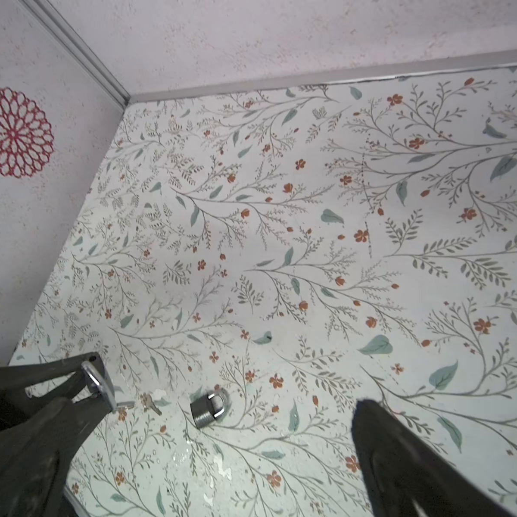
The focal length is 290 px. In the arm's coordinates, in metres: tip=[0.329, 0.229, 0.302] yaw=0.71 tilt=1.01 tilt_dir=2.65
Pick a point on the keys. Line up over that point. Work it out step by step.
Keys: pixel (150, 403)
Spot straight below the gripper: (341, 403)
Offset right in the image ≈ -0.270 m
Offset up in the image ≈ -0.001 m
Image right, in the arm's axes = (cos(yaw), sin(yaw)) = (cos(0.71), sin(0.71)) = (0.758, 0.652)
Image up, in the arm's axes = (-sin(yaw), cos(yaw)) = (-0.652, 0.758)
Move = offset right × image right + offset up × image up = -0.270 × (0.758, 0.652) + (-0.001) × (-0.652, 0.758) = (-0.204, -0.177) m
New position = tip + move = (0.329, 0.229) + (-0.204, -0.177) = (0.125, 0.052) m
Distance to move = √((-0.204)² + (-0.177)²) = 0.270 m
Lined up already (within 0.02 m)? 0.270 ≥ 0.02, so no
